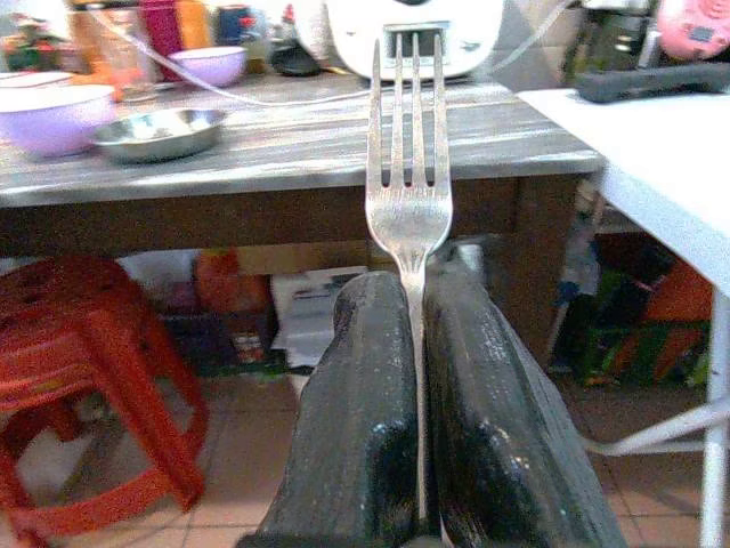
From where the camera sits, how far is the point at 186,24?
3.052ft

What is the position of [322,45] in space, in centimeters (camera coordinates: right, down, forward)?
(-8.7, -46.7, 97.0)

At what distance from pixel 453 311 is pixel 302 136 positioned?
0.51 m

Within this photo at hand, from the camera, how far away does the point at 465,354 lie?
0.217 feet

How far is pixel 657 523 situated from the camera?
2.752 feet

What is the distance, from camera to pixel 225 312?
1142mm

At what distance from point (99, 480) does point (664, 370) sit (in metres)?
1.25

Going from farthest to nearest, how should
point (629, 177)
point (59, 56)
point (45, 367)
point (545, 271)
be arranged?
point (59, 56)
point (45, 367)
point (545, 271)
point (629, 177)

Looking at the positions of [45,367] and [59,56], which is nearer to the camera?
[45,367]

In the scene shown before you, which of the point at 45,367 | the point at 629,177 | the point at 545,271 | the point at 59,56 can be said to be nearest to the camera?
the point at 629,177

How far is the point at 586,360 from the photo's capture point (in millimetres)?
1001

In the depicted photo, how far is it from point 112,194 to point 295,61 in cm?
58.9

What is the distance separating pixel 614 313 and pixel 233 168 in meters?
0.86

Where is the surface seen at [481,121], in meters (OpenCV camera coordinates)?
(0.144, -0.178, 0.564)

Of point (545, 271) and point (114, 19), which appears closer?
point (545, 271)

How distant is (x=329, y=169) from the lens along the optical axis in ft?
1.47

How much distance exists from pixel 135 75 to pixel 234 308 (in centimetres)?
57.1

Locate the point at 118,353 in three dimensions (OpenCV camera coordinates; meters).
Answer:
(-0.398, 0.139, 0.748)

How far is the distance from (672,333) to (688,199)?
736 mm

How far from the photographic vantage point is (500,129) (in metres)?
0.53

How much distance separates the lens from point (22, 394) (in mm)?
683

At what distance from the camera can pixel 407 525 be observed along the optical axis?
66mm

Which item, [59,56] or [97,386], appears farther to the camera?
[59,56]
